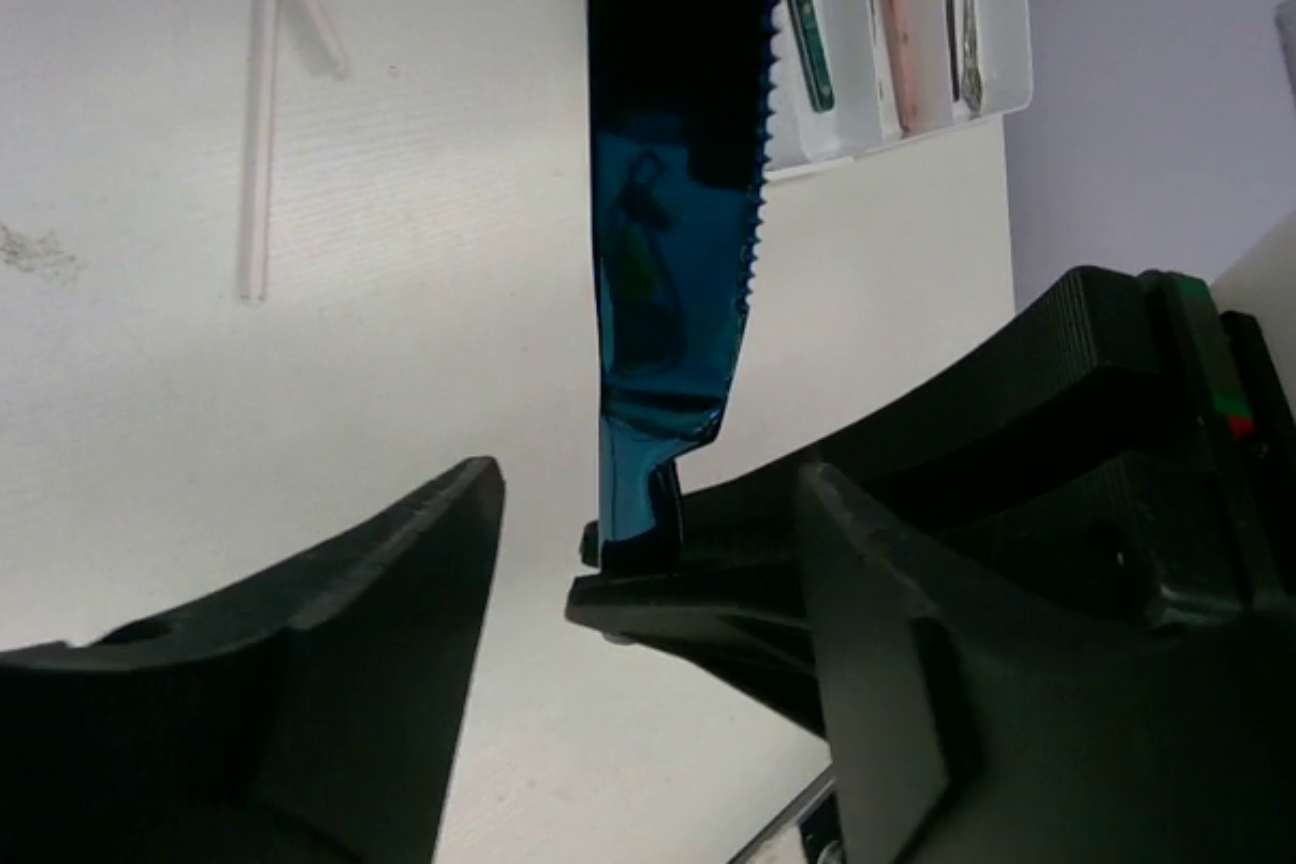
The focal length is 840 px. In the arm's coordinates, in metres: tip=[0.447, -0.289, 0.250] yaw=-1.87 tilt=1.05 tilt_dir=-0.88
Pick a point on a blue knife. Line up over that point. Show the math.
Blue knife: pixel (674, 176)
Spot straight below the gripper: (250, 394)
Gap right in the image ≈ -0.026 m (as if seen from straight overhead; perspective puts the point's pixel right of the landing spot)
Gap up in the image ≈ 0.045 m
Image right, in the arm's axes = (cos(yaw), sin(yaw)) = (cos(-1.87), sin(-1.87)) = (-0.295, -0.956)
Image up, in the arm's axes = (-sin(yaw), cos(yaw)) = (0.956, -0.295)
Move = gap right × image right + gap up × image up = -0.026 × (-0.295, -0.956) + 0.045 × (0.956, -0.295) = (0.051, 0.012) m
Goal = tip + move = (0.447, -0.289) + (0.051, 0.012) = (0.498, -0.277) m
Length of the move = √(0.051² + 0.012²) = 0.052 m
Lined up already (within 0.02 m)? 0.052 ≥ 0.02, so no
